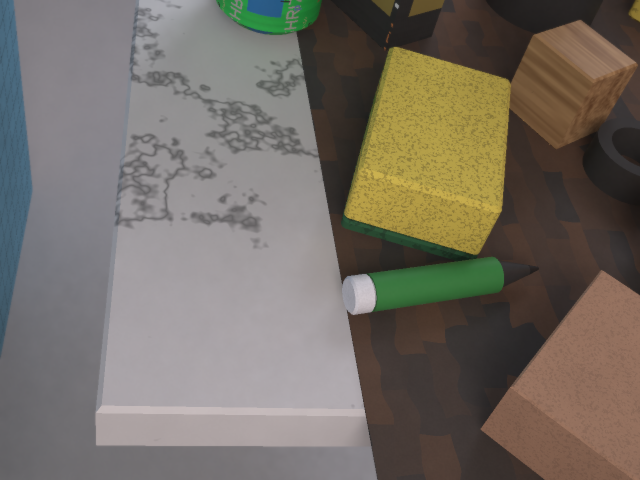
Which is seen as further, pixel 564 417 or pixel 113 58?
pixel 113 58

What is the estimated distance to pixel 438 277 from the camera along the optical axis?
340 mm

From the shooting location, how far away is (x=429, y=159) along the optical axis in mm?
355

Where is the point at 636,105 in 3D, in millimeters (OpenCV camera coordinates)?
(189, -80, 482)

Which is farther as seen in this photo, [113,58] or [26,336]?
[113,58]

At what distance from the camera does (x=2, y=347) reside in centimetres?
133.4

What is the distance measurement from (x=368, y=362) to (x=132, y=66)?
20.4 cm

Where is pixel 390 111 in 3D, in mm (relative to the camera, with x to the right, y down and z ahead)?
(32, -59, 372)

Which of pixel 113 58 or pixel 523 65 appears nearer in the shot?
pixel 523 65

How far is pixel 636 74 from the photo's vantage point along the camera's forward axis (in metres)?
0.505

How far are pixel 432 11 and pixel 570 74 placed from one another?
97 mm

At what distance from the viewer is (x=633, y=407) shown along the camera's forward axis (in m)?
0.293

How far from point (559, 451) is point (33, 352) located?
119.4cm

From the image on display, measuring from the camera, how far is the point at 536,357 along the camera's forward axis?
300 millimetres

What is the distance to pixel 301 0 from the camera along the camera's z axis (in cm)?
43.9

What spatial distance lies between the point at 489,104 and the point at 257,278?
14.4 cm

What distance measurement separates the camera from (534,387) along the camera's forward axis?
29.1 centimetres
